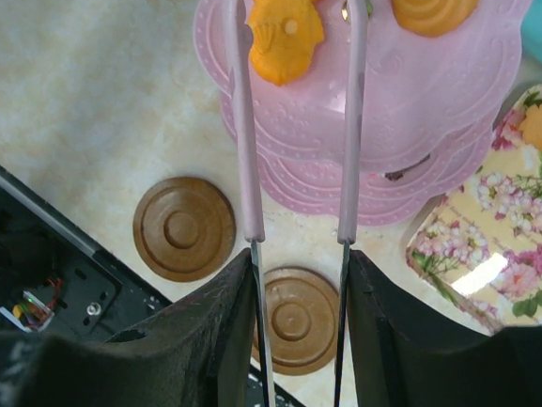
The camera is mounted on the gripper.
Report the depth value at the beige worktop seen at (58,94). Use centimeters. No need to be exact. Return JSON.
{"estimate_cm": 47}
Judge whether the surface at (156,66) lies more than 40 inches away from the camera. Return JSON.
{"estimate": false}
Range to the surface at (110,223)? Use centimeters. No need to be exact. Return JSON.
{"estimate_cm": 46}
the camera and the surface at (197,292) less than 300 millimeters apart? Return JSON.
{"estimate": true}
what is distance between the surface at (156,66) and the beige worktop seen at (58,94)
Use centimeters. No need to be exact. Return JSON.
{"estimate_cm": 12}
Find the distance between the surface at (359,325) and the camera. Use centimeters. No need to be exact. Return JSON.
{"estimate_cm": 10}
